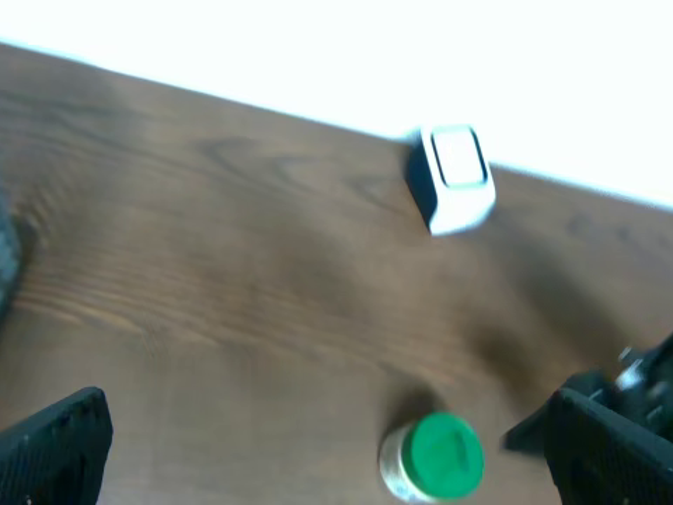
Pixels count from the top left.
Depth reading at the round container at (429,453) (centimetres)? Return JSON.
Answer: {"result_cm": 37.3}
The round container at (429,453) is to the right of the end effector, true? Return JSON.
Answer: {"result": true}
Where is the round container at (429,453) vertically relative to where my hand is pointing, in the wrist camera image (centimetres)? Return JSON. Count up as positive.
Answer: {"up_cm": -24.1}
